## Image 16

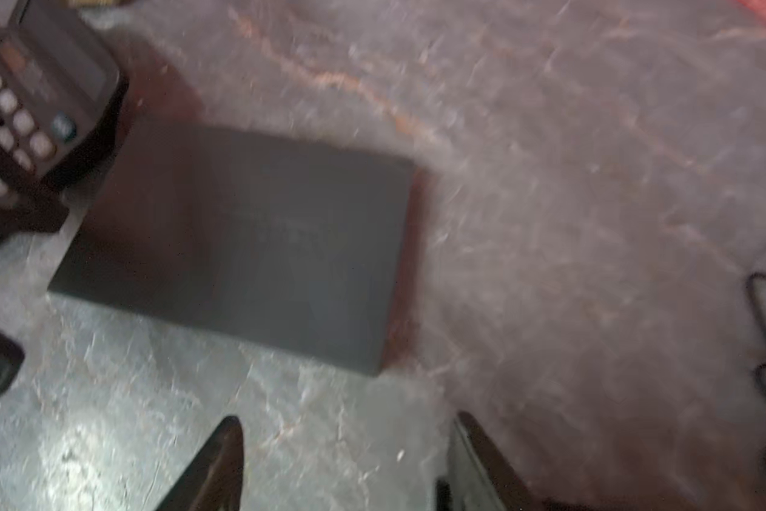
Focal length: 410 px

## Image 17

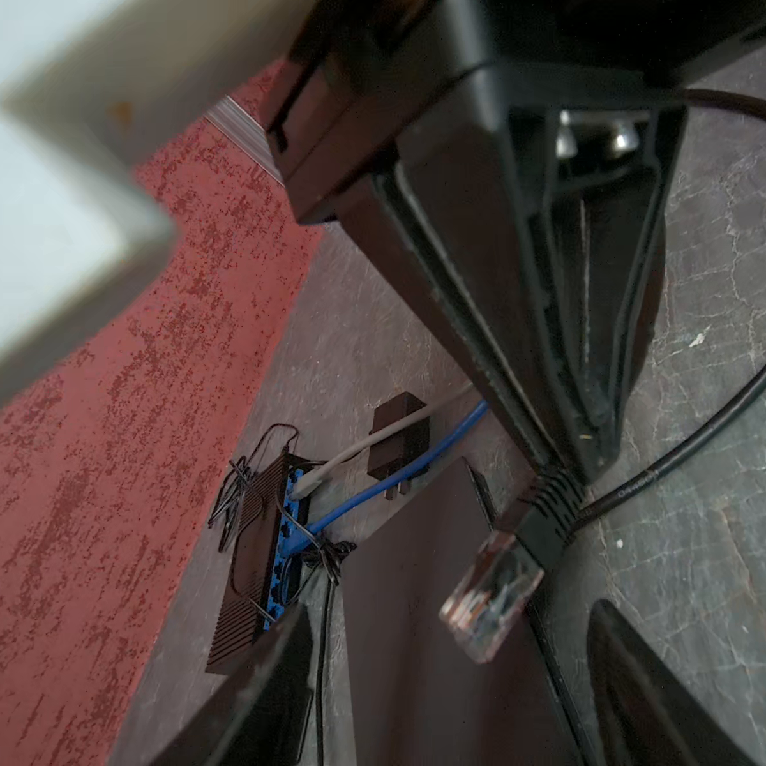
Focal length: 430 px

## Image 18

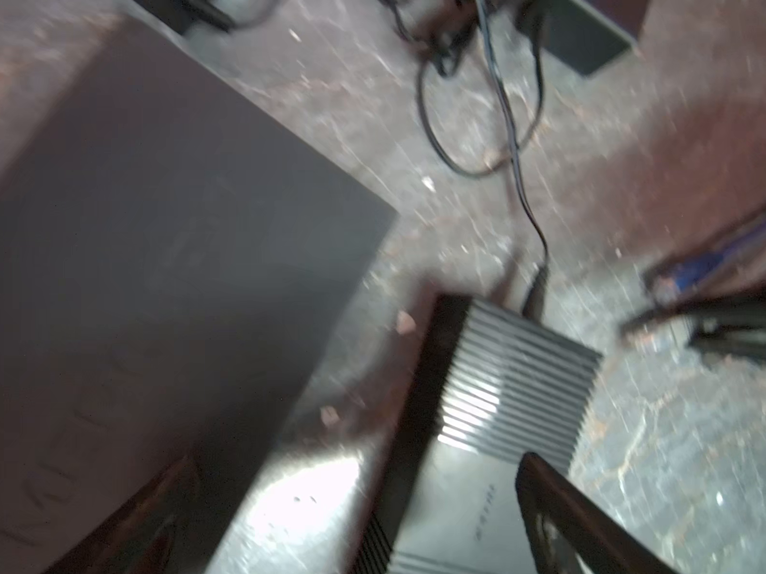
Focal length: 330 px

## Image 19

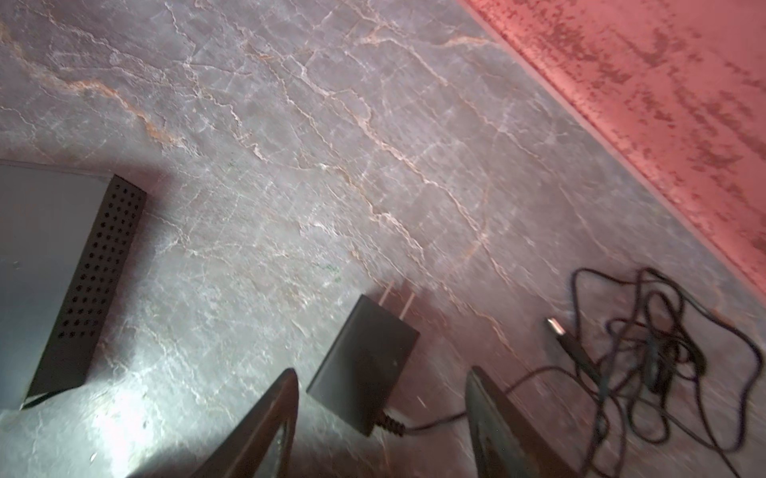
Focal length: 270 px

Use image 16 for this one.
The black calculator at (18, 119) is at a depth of 239 millimeters.
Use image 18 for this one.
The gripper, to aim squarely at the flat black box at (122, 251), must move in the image up.
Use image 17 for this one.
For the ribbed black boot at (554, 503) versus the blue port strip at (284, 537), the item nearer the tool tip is the ribbed black boot.
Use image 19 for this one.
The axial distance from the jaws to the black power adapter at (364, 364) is 26 millimeters.
